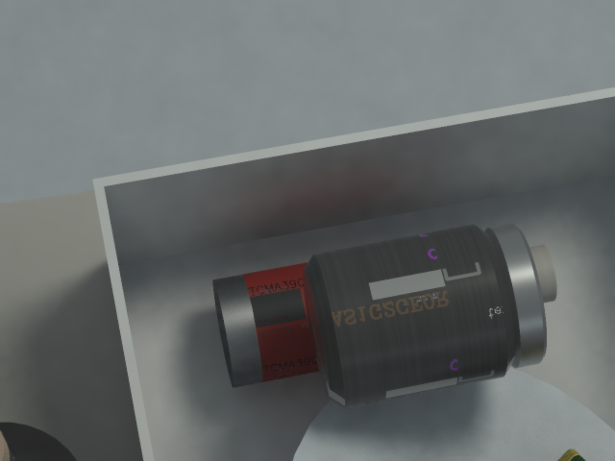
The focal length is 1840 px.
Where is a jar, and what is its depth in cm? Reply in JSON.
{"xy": [424, 312], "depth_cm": 82.8}
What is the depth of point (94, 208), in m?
0.993
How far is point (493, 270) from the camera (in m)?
0.834
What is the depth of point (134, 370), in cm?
84.0
